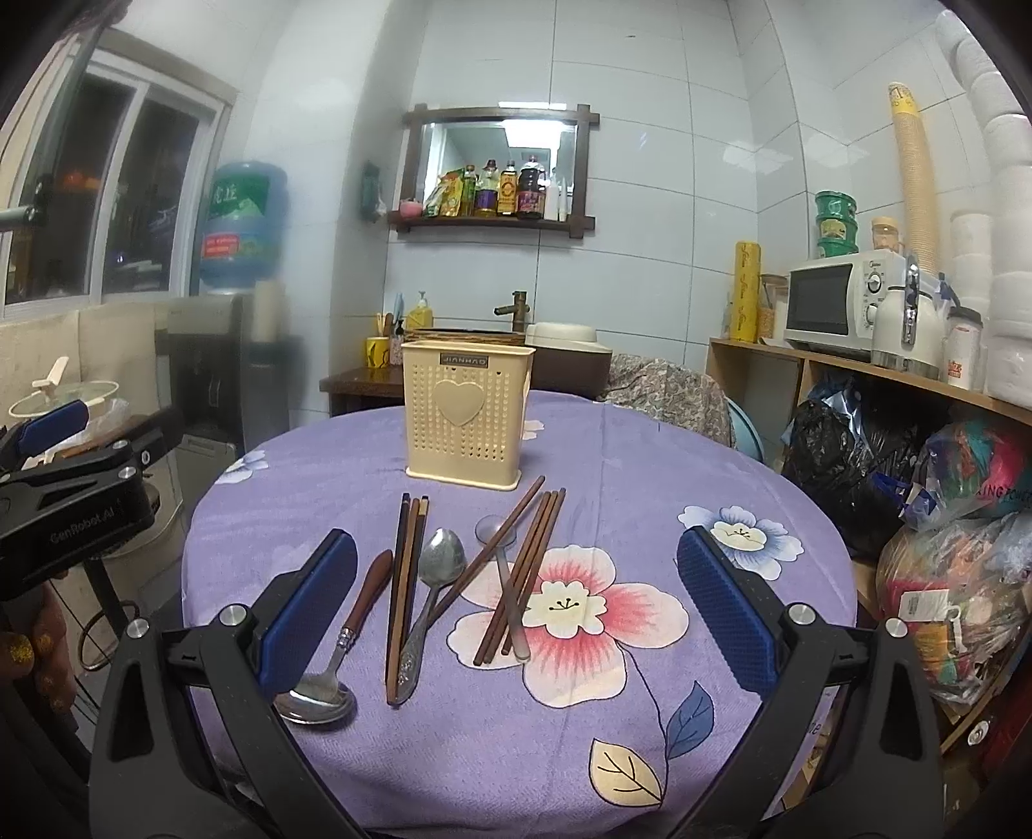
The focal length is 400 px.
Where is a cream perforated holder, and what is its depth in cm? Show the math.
Location: (464, 392)
Opposite edges: (405, 405), (523, 419)
Size in the image = √((523 − 405)² + (419 − 405)²) = 119 px
True size ≈ 13.3 cm
Depth = focal length × true size / size in the image = 400 × 13.3 / 119 = 44.7 cm
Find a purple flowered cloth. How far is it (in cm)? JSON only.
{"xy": [625, 712], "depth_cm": 16.4}
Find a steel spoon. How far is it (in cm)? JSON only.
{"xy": [489, 525], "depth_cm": 35.6}
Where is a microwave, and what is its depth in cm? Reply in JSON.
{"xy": [836, 295], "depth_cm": 72.2}
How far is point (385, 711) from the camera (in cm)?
15.6
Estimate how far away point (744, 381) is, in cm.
138.6
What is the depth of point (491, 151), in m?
1.285
